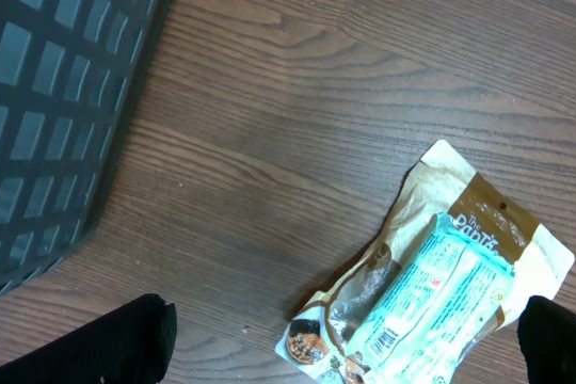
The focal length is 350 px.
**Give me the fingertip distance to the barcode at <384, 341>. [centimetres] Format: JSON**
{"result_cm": 18.3}

